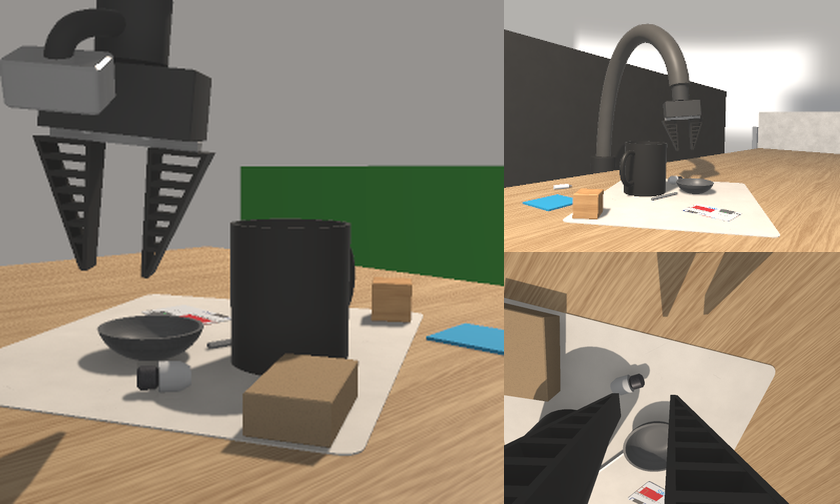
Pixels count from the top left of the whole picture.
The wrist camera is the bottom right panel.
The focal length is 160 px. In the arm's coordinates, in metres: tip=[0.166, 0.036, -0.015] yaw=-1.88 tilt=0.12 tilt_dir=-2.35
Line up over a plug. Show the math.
Plug: pixel (627, 383)
Spot straight below the gripper: (649, 365)
Error right in the image ≈ -0.022 m
Error up in the image ≈ -0.013 m
Image right, in the arm's axes = (cos(yaw), sin(yaw)) = (cos(-1.88), sin(-1.88)) = (-0.304, -0.953)
Image up, in the arm's axes = (-sin(yaw), cos(yaw)) = (0.953, -0.304)
Move = error right * image right + error up * image up = -0.022 * (-0.304, -0.953) + (-0.013) * (0.953, -0.304) = (-0.006, 0.025) m
Target = tip + move = (0.166, 0.036) + (-0.006, 0.025) = (0.160, 0.061) m
Length of the move = sqrt((-0.006)^2 + 0.025^2) = 0.026 m
Lined up to begin with (within 0.02 m)? 0.026 >= 0.02, so no
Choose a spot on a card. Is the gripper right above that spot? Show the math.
Card: pixel (648, 495)
Spot straight below the gripper: (649, 365)
Error right in the image ≈ -0.009 m
Error up in the image ≈ -0.227 m
Image right, in the arm's axes = (cos(yaw), sin(yaw)) = (cos(-1.88), sin(-1.88)) = (-0.304, -0.953)
Image up, in the arm's axes = (-sin(yaw), cos(yaw)) = (0.953, -0.304)
Move = error right * image right + error up * image up = -0.009 * (-0.304, -0.953) + (-0.227) * (0.953, -0.304) = (-0.214, 0.078) m
Target = tip + move = (0.166, 0.036) + (-0.214, 0.078) = (-0.048, 0.114) m
Length of the move = sqrt((-0.214)^2 + 0.078^2) = 0.228 m
Lined up (within 0.02 m)? 0.228 >= 0.02, so no
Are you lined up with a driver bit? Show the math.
Driver bit: pixel (611, 461)
Spot straight below the gripper: (649, 365)
Error right in the image ≈ -0.057 m
Error up in the image ≈ -0.139 m
Image right, in the arm's axes = (cos(yaw), sin(yaw)) = (cos(-1.88), sin(-1.88)) = (-0.304, -0.953)
Image up, in the arm's axes = (-sin(yaw), cos(yaw)) = (0.953, -0.304)
Move = error right * image right + error up * image up = -0.057 * (-0.304, -0.953) + (-0.139) * (0.953, -0.304) = (-0.115, 0.097) m
Target = tip + move = (0.166, 0.036) + (-0.115, 0.097) = (0.051, 0.133) m
Length of the move = sqrt((-0.115)^2 + 0.097^2) = 0.150 m
Lined up (within 0.02 m)? 0.150 >= 0.02, so no
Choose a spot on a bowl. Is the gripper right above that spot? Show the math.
Bowl: pixel (648, 446)
Spot straight below the gripper: (649, 365)
Error right in the image ≈ -0.006 m
Error up in the image ≈ -0.116 m
Image right, in the arm's axes = (cos(yaw), sin(yaw)) = (cos(-1.88), sin(-1.88)) = (-0.304, -0.953)
Image up, in the arm's axes = (-sin(yaw), cos(yaw)) = (0.953, -0.304)
Move = error right * image right + error up * image up = -0.006 * (-0.304, -0.953) + (-0.116) * (0.953, -0.304) = (-0.109, 0.041) m
Target = tip + move = (0.166, 0.036) + (-0.109, 0.041) = (0.057, 0.077) m
Length of the move = sqrt((-0.109)^2 + 0.041^2) = 0.116 m
Lined up (within 0.02 m)? 0.116 >= 0.02, so no
